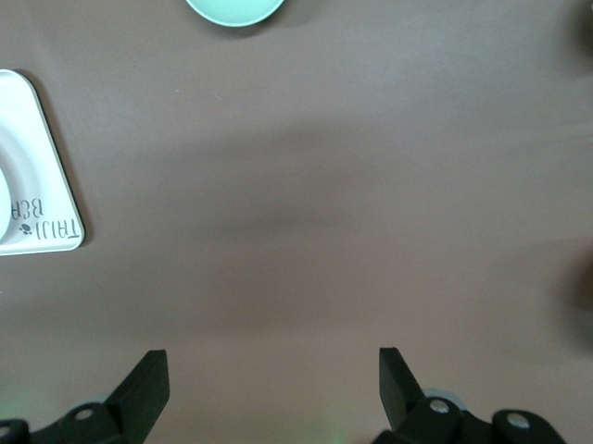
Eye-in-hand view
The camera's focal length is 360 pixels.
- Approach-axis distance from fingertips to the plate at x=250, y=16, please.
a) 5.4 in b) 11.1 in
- b
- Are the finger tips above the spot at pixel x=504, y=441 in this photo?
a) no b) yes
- b
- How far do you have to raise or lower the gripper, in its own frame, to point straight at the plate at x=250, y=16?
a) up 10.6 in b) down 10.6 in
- a
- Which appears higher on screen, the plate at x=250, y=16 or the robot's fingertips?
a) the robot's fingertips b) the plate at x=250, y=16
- b
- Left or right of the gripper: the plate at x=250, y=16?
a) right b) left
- b
